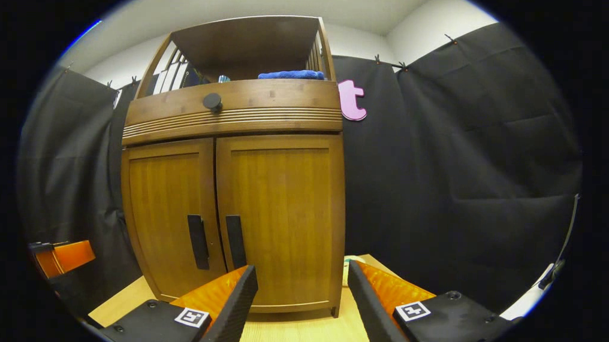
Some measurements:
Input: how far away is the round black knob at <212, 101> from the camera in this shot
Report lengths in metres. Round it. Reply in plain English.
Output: Relative to the camera, the round black knob at <212, 101> sits at a depth of 0.36 m.
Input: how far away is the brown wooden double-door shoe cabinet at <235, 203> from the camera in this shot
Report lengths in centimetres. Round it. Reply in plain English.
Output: The brown wooden double-door shoe cabinet at <235, 203> appears at a camera distance of 40 cm.
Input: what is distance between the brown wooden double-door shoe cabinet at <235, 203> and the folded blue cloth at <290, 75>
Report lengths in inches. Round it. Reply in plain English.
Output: Straight-line distance, the brown wooden double-door shoe cabinet at <235, 203> to the folded blue cloth at <290, 75>: 16 in.
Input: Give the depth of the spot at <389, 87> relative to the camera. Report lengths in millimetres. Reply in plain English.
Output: From where the picture was taken, the spot at <389, 87> is about 1151 mm away.
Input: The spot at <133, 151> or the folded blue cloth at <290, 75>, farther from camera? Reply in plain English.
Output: For the spot at <133, 151> versus the folded blue cloth at <290, 75>, the deeper object is the folded blue cloth at <290, 75>.
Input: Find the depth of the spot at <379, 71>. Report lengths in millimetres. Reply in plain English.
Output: The distance between the lens and the spot at <379, 71> is 1162 mm.
